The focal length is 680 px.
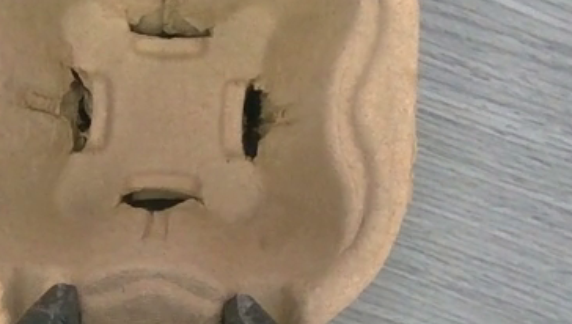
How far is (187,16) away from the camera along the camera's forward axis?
0.177 m

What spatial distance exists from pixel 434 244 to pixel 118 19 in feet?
0.406

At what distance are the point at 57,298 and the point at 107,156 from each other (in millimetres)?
53

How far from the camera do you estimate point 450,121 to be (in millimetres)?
235

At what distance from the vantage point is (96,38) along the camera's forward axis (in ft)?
0.572

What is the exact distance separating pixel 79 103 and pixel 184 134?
0.030 m

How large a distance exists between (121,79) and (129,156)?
20 millimetres

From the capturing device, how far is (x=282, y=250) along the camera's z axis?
0.159 metres

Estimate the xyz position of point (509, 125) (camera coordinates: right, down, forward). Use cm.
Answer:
(7.1, -1.1, 23.8)

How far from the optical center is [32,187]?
0.157 meters

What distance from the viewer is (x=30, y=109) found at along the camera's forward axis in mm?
155

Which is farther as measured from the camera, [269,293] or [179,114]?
[179,114]

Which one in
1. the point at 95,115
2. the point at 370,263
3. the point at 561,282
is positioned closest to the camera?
the point at 370,263

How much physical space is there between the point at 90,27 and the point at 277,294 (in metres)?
0.084

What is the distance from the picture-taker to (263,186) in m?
0.177

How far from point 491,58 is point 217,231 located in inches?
4.67

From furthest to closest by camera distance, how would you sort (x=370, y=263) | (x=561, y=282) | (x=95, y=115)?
(x=561, y=282), (x=95, y=115), (x=370, y=263)

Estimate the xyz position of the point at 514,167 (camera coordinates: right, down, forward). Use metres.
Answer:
(0.072, 0.003, 0.237)

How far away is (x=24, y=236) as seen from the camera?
14.8cm

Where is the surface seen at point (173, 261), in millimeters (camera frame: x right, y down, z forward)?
(-25, 22, 149)

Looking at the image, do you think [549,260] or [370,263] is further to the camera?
[549,260]

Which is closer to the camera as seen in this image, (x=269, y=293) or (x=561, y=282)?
(x=269, y=293)

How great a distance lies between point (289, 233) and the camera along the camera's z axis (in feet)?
0.529
